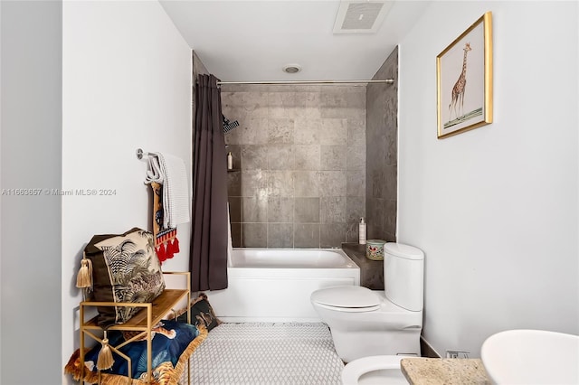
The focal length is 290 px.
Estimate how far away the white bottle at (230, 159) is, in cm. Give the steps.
Endpoints: (230, 151), (230, 170)
Actual size: about 21.0 cm
Size in the image = 170 - 151 = 19 px
Depth = focal length * actual size / size in the image = 290 * 21.0 / 19 = 320.5 cm
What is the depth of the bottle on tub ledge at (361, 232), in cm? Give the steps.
Endpoints: (362, 216), (362, 245)
Actual size: about 30.0 cm
Size in the image = 245 - 216 = 29 px
Depth = focal length * actual size / size in the image = 290 * 30.0 / 29 = 300.0 cm
